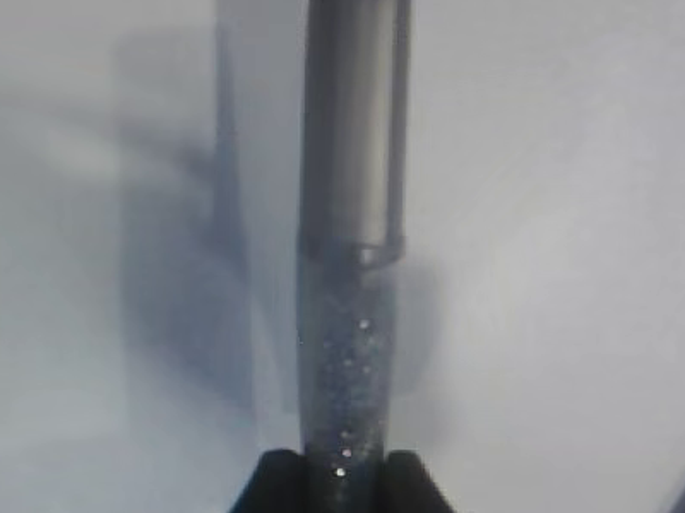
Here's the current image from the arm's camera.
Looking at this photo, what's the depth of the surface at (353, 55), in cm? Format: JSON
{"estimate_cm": 9.6}
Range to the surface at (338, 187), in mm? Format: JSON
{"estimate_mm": 100}
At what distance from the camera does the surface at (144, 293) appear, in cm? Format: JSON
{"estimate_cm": 12.5}
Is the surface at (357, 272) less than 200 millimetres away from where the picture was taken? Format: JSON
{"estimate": true}
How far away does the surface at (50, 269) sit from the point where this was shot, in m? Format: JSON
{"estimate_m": 0.122}
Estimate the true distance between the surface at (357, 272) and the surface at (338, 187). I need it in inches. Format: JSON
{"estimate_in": 0.4}
